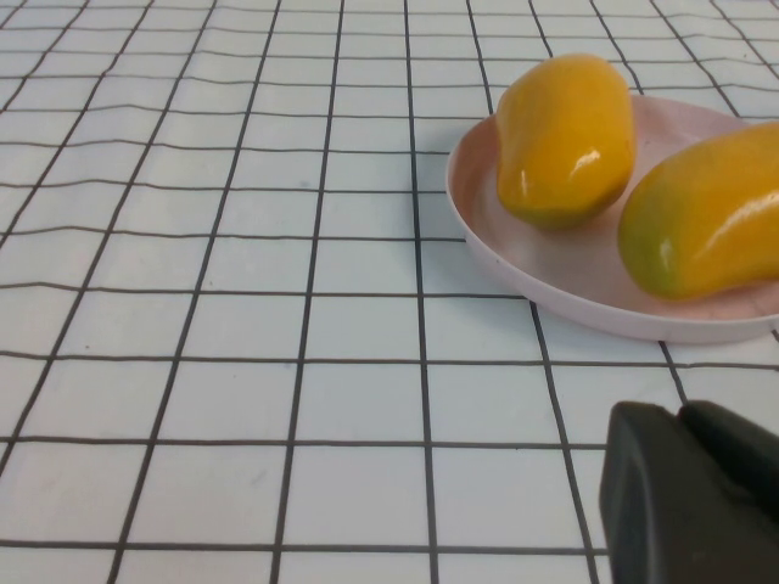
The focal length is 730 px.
1. Turn this picture through a half turn: is the plump orange-yellow fruit located at (564, 118) then on the left or right of it?
left
2. Of the two sideways gaps around the pink plate located at (572, 273), is the gap to the left border the larger one?
yes
